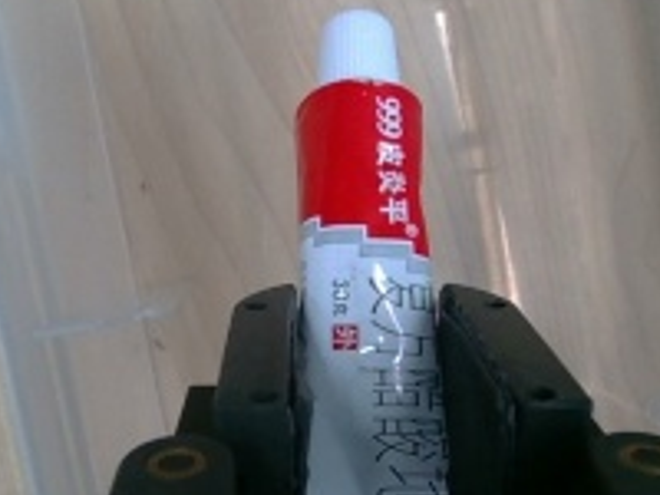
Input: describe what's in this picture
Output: A black gripper is holding a red and pale grey tube with a white cap and Chinese lettering, above a wood-grain surface.
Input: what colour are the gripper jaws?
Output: black
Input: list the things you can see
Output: capped tube, gripper jaws, wood-grain surface
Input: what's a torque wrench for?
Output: It tightens a bolt or nut to a set torque.
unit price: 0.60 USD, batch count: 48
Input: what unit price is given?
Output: The unit price is 0.60 USD.
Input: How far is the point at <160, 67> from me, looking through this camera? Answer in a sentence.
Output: The camera is separated from the point at <160, 67> by 19.5 cm.
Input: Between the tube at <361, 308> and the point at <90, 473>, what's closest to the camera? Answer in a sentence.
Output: In the depth comparison of the tube at <361, 308> and the point at <90, 473>, the closer one is the tube at <361, 308>.
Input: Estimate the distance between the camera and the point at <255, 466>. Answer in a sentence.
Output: The point at <255, 466> lies at roughly 7.5 cm from the camera.
